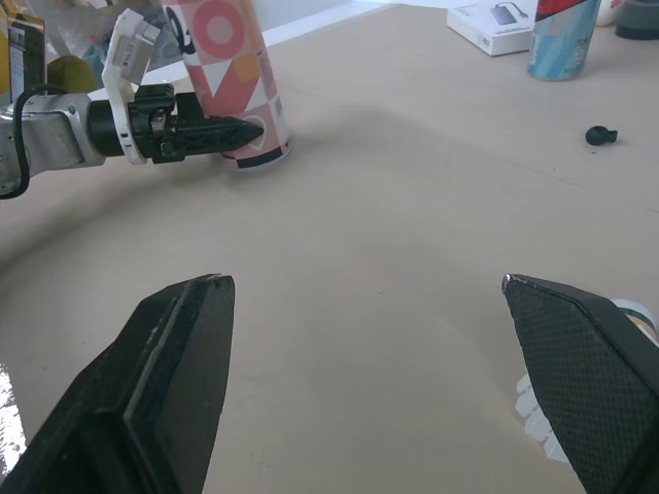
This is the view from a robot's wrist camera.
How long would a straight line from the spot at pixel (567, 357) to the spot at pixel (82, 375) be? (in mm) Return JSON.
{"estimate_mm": 83}
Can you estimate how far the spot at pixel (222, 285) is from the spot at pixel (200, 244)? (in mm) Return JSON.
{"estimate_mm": 207}
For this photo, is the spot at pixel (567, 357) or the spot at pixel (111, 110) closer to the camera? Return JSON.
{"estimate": "spot at pixel (567, 357)"}
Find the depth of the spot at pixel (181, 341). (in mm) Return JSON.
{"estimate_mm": 66}
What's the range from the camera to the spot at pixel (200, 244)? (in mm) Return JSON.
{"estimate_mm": 286}
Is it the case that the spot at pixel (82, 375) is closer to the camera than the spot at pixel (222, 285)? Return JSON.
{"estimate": true}
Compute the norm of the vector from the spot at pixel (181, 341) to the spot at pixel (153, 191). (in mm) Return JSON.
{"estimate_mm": 317}
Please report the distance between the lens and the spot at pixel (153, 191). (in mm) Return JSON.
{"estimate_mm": 349}
